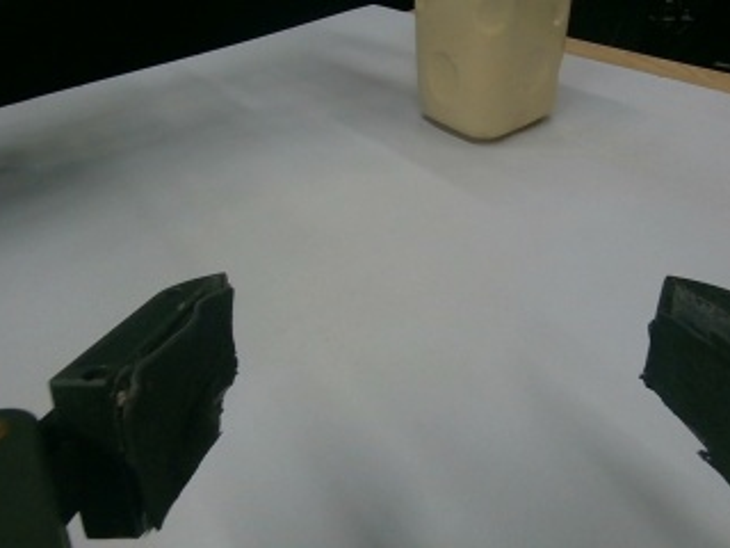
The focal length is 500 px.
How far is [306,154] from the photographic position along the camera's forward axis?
35.6cm

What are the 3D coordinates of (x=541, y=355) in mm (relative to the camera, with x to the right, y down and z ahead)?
(75, 34, 205)

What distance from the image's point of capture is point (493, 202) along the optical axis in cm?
28.9

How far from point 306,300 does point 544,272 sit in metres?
0.118

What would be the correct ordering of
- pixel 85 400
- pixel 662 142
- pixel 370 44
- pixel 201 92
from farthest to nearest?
1. pixel 370 44
2. pixel 201 92
3. pixel 662 142
4. pixel 85 400

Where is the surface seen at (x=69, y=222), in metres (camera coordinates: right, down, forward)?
(-0.186, -0.032, 0.321)

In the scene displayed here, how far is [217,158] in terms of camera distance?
1.197 feet

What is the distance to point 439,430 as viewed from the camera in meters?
0.184

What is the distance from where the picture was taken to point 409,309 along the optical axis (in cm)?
23.2

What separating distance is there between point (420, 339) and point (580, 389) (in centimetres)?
6.8

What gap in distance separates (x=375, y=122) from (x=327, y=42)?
0.693 feet

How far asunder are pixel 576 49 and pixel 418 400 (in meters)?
0.482

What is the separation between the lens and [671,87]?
37.9 cm

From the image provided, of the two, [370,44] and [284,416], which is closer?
[284,416]

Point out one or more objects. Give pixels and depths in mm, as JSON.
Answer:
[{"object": "cup", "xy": [491, 62], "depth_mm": 300}]

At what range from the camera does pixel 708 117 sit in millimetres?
340

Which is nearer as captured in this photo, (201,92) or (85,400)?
(85,400)

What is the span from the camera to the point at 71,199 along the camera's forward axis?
0.341 m
